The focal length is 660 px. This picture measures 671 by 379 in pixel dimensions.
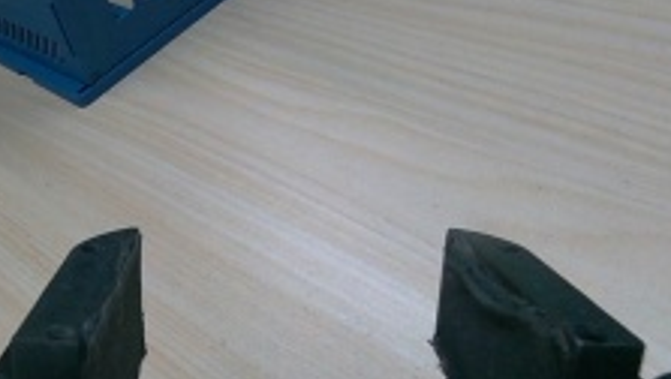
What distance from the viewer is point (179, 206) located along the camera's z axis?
22.9 cm

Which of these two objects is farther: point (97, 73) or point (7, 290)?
point (97, 73)

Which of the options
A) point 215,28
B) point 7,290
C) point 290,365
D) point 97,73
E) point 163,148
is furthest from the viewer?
point 215,28

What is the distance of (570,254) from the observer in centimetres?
20.4

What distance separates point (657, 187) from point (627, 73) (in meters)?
0.056

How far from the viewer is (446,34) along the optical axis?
28.4 centimetres

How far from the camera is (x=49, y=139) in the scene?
0.260 m

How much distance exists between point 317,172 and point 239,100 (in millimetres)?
55

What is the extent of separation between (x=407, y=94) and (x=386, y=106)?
1.0cm

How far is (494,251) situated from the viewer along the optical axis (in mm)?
95

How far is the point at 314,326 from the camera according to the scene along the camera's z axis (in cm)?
19.2

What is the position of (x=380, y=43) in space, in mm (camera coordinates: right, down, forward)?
(17, -60, 284)

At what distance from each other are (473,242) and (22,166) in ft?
0.693

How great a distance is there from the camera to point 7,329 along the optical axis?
0.644 ft

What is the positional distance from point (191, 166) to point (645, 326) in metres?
0.154

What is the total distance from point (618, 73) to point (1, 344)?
235mm

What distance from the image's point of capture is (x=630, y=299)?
0.192 meters

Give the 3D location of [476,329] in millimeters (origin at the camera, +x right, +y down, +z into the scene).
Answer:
(18, 19, 89)

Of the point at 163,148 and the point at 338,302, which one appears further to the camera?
the point at 163,148

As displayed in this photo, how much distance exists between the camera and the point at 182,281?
206 mm

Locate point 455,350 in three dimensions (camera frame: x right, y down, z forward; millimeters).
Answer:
(17, 23, 95)

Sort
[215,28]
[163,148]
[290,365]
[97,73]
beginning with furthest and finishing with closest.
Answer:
[215,28] → [97,73] → [163,148] → [290,365]

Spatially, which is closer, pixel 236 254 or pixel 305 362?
pixel 305 362
